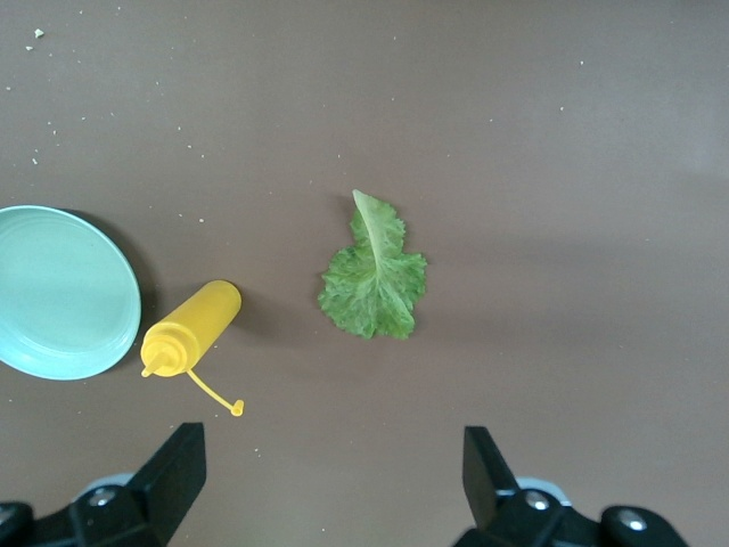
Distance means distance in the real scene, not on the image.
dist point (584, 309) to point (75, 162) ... 58.1cm
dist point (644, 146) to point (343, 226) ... 32.8cm
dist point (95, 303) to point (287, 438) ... 27.6cm
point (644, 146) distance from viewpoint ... 45.9cm
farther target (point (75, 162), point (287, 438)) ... Point (287, 438)
